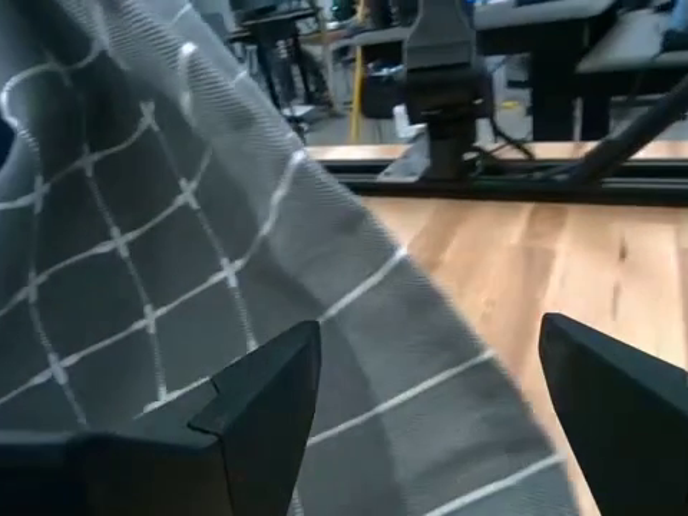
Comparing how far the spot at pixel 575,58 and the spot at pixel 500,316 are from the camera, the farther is the spot at pixel 575,58.
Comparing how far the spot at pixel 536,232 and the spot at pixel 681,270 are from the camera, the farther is the spot at pixel 536,232.
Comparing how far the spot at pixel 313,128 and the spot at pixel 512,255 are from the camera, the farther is the spot at pixel 313,128.
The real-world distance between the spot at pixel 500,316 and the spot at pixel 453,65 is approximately twenty-five centimetres.
